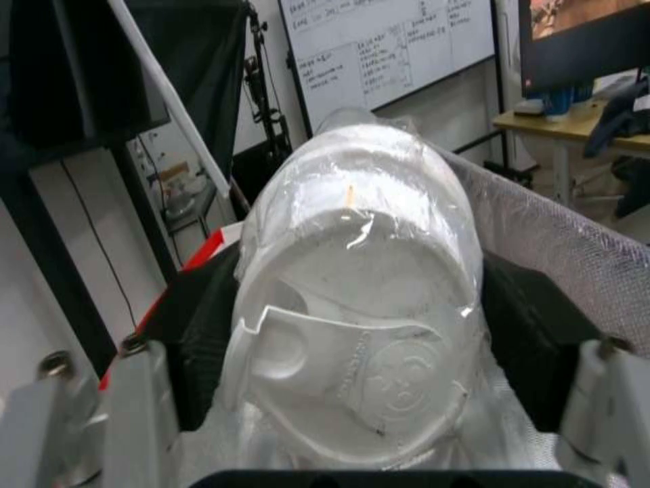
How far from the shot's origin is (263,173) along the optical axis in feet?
8.472

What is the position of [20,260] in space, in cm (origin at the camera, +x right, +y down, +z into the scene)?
(-65.8, 2.7, 70.0)

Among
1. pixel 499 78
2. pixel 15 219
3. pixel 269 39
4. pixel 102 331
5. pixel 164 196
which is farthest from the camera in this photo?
pixel 499 78

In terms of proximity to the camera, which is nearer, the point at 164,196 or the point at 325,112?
the point at 164,196

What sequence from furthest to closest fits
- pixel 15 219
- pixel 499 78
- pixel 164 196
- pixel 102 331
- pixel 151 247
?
1. pixel 499 78
2. pixel 164 196
3. pixel 151 247
4. pixel 102 331
5. pixel 15 219

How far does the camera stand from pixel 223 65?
1111 millimetres

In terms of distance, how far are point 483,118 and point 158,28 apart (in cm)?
272.7

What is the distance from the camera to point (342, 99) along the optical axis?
2347 millimetres

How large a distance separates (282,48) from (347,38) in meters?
0.444

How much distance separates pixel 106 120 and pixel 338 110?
5.488ft

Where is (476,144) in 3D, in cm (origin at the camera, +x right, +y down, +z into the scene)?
(131.3, -65.4, 290.3)

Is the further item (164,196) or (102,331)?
(164,196)

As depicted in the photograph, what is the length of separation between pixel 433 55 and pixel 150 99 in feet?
6.611

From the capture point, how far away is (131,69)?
40.83 inches

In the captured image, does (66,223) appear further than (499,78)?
No

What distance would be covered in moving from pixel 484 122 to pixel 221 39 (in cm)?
253.8

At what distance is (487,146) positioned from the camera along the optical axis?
2.950 metres

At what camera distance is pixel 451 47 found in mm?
2451

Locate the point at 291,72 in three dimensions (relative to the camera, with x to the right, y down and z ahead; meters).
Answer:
(-0.248, -0.891, 2.297)

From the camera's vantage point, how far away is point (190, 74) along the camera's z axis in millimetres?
1047

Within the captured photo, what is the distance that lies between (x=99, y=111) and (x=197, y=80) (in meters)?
0.310

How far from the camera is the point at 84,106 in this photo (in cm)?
78.3

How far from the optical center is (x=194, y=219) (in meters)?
1.669
